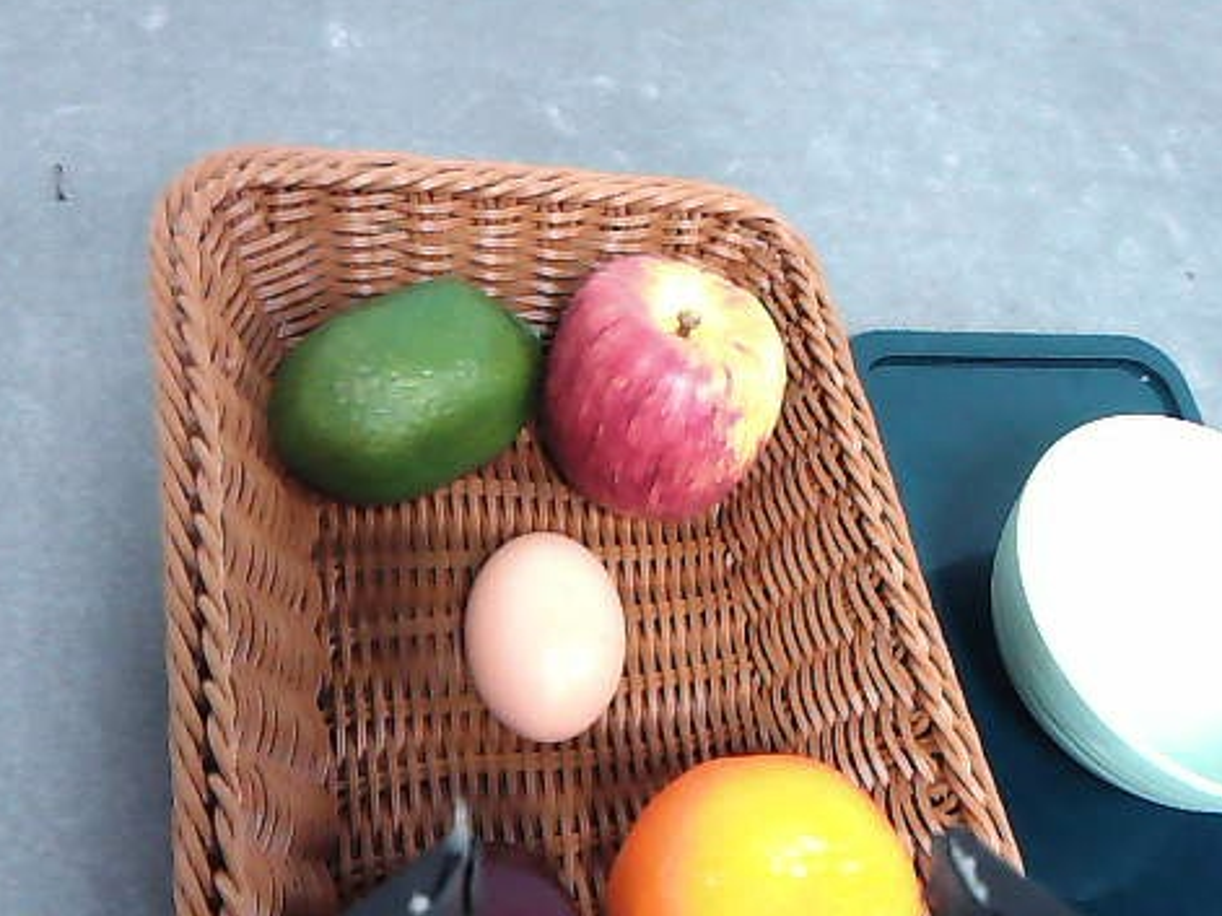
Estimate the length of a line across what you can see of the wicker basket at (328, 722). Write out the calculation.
Actual size ≈ 20.3 cm
Opposite edges: (166, 595), (881, 450)
Size in pixels = √((881 − 166)² + (595 − 450)²) = 730 px
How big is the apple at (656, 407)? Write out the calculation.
Actual size ≈ 7.5 cm
Opposite edges: (622, 509), (702, 270)
Size in pixels = √((702 − 622)² + (509 − 270)²) = 252 px
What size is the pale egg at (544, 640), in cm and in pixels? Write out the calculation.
Actual size ≈ 5.8 cm
Opposite edges: (544, 533), (544, 740)
Size in pixels = 740 − 533 = 207 px
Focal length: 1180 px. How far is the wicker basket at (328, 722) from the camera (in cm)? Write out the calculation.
Distance from the camera = focal length × actual size ÷ size in pixels = 1180 × 20.3 ÷ 730 = 32.8 cm
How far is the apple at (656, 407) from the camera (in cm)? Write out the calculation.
Distance from the camera = focal length × actual size ÷ size in pixels = 1180 × 7.5 ÷ 252 = 35.1 cm
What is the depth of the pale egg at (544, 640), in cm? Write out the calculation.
Distance from the camera = focal length × actual size ÷ size in pixels = 1180 × 5.8 ÷ 207 = 33.1 cm
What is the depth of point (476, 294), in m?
0.340
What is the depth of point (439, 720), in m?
0.333
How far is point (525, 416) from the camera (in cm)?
35.3
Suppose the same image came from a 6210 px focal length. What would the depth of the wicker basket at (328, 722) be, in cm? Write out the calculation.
Distance from the camera = focal length × actual size ÷ size in pixels = 6210 × 20.3 ÷ 730 = 172.7 cm
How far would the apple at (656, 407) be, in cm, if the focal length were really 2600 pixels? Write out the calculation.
Distance from the camera = focal length × actual size ÷ size in pixels = 2600 × 7.5 ÷ 252 = 77.4 cm
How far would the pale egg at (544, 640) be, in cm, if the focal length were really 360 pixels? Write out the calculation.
Distance from the camera = focal length × actual size ÷ size in pixels = 360 × 5.8 ÷ 207 = 10.1 cm
